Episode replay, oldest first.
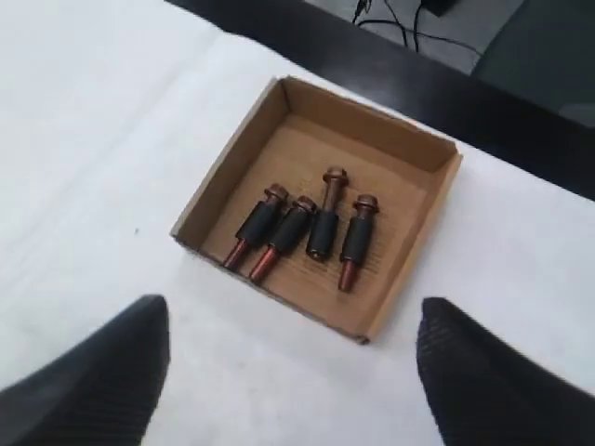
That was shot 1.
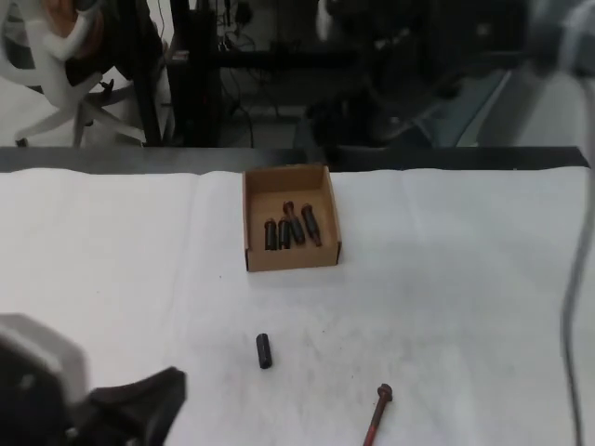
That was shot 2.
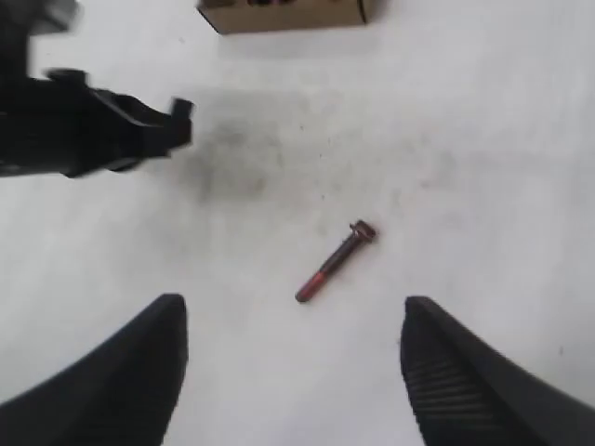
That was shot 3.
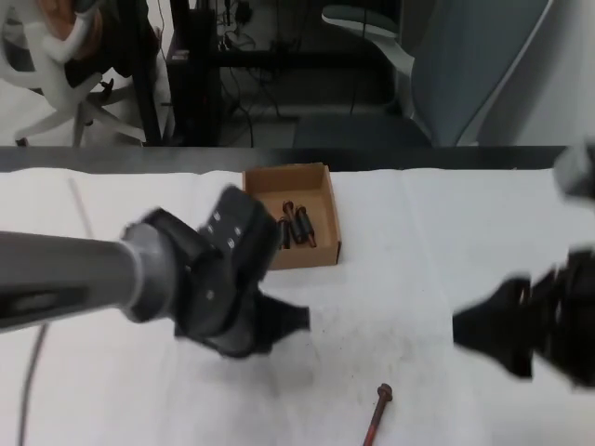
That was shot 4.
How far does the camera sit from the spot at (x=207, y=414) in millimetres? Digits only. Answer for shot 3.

333

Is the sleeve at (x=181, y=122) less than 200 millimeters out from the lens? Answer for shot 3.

No.

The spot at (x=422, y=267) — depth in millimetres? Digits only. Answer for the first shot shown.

342

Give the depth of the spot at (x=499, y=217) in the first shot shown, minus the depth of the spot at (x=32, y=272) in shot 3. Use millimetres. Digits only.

-86

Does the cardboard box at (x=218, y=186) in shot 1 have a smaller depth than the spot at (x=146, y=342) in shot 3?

No.

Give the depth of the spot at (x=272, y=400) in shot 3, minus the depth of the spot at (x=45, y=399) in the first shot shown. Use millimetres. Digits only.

248

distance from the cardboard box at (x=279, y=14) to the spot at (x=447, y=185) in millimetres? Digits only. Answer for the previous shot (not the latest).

207

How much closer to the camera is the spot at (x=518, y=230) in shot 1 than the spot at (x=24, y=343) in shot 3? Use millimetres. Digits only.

67

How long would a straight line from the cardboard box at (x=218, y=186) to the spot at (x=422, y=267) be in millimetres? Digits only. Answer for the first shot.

165

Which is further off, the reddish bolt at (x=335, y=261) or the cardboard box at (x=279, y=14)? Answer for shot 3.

cardboard box

